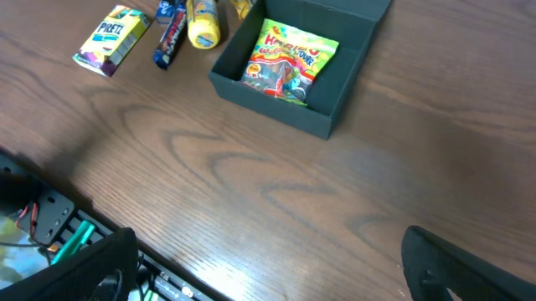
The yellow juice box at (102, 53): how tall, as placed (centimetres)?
roughly 3.3 cm
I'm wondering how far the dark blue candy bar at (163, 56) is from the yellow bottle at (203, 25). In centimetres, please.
roughly 9.2 cm
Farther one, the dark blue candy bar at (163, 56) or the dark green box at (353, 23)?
the dark blue candy bar
